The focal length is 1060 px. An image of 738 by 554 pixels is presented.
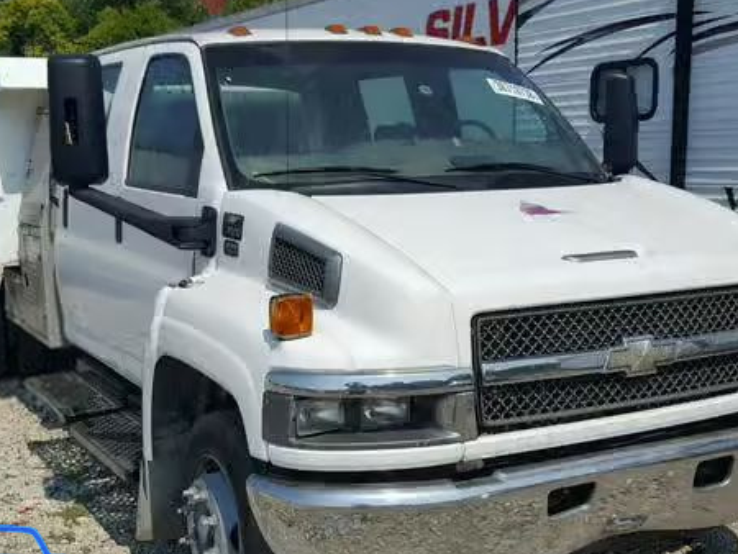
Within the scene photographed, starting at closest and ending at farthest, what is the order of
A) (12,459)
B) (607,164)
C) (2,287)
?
(607,164), (12,459), (2,287)

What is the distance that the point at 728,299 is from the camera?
360cm

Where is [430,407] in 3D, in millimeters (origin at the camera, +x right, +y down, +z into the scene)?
(182, 386, 3136)

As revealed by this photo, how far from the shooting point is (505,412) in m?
3.22

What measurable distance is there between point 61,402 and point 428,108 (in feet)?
8.13

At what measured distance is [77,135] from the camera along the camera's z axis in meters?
4.19

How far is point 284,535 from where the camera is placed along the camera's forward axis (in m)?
3.18

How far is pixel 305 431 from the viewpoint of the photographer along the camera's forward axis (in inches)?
123

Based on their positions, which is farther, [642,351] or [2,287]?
[2,287]

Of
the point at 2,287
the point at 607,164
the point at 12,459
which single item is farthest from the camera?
the point at 2,287

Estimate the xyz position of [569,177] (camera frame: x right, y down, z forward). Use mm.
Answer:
(843, -416, 4428)

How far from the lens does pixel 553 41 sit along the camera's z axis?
803 centimetres

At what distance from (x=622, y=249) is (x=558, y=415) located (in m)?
0.62

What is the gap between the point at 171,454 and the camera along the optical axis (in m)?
4.05

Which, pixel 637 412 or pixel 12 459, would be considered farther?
pixel 12 459

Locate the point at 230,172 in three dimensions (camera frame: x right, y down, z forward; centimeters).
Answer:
(-52, -39, 402)

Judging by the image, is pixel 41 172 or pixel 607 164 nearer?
pixel 607 164

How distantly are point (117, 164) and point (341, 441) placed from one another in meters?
2.43

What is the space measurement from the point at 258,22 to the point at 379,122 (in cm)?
861

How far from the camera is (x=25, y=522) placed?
16.3 feet

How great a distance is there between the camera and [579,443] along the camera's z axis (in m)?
3.34

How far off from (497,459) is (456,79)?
6.91 feet

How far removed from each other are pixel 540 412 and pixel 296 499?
2.60ft
